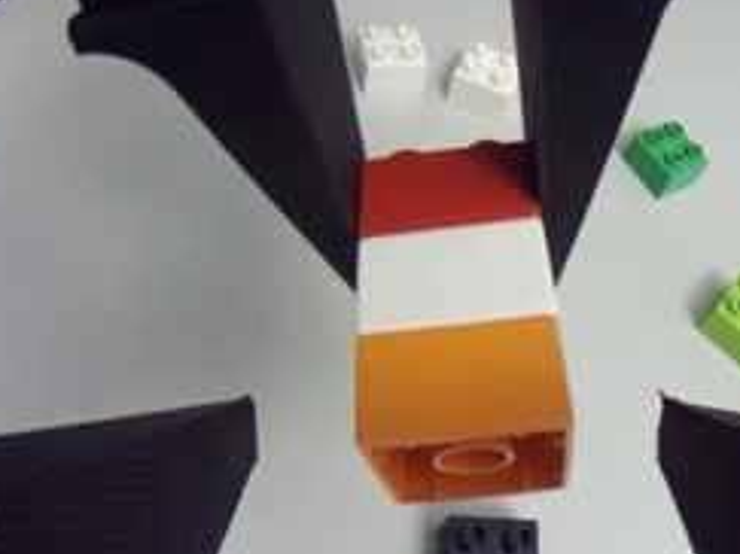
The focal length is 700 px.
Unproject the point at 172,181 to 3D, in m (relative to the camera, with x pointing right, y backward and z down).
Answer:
(-0.091, -0.306, -0.042)

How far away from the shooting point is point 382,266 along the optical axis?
11.4 cm

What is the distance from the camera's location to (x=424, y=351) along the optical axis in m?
0.103

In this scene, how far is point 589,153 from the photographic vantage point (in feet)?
0.343

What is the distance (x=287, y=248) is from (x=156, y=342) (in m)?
0.069

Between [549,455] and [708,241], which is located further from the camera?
[708,241]

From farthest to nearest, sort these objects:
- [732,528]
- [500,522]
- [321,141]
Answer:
1. [500,522]
2. [321,141]
3. [732,528]

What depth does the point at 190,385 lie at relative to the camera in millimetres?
257

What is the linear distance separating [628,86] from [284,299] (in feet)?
0.667

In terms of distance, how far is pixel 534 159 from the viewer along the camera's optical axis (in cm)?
11.9

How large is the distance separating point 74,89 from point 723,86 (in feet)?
1.268

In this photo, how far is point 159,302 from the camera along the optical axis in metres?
0.274

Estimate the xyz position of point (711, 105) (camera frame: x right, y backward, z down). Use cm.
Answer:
(20.7, -37.8, -10.5)

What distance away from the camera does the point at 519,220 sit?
0.113 metres

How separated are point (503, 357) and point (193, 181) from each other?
0.237 meters

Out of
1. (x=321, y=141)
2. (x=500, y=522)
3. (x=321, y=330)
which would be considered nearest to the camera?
(x=321, y=141)

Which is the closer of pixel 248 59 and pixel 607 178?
pixel 248 59

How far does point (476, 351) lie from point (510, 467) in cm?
2.4

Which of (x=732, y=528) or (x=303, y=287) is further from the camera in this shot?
(x=303, y=287)

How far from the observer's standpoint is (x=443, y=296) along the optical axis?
0.108 metres

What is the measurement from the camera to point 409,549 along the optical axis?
232 millimetres

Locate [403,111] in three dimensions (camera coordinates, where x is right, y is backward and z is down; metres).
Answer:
(0.016, -0.344, -0.084)

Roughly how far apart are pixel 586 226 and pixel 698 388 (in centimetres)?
9.3
